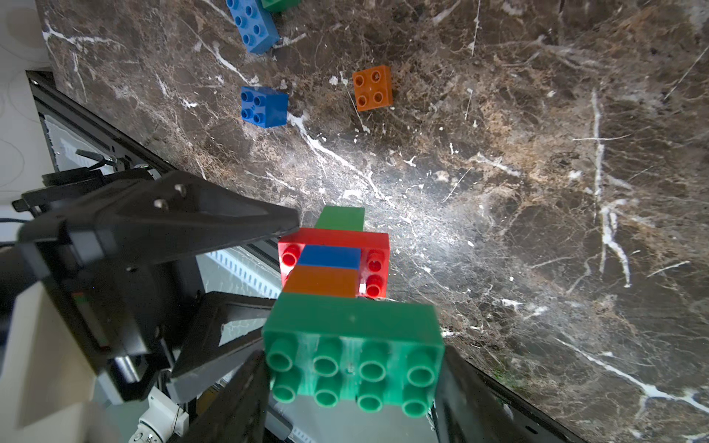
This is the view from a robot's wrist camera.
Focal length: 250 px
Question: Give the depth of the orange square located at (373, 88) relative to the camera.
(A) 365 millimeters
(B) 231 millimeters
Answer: B

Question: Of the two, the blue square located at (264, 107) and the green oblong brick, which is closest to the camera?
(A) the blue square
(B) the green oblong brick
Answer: B

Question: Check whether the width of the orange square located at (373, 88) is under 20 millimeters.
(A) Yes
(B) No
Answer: B

